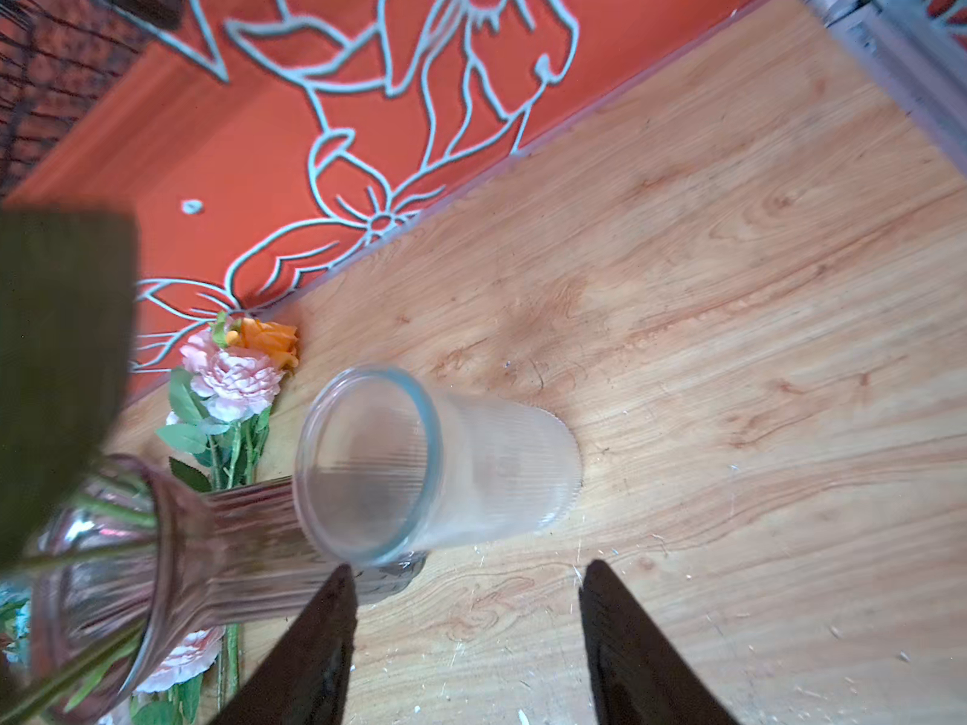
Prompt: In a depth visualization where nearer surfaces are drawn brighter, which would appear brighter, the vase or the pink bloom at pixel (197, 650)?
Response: The vase

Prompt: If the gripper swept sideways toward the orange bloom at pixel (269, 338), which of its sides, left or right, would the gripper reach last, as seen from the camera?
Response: Left

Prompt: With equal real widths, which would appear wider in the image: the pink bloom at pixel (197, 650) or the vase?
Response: The vase

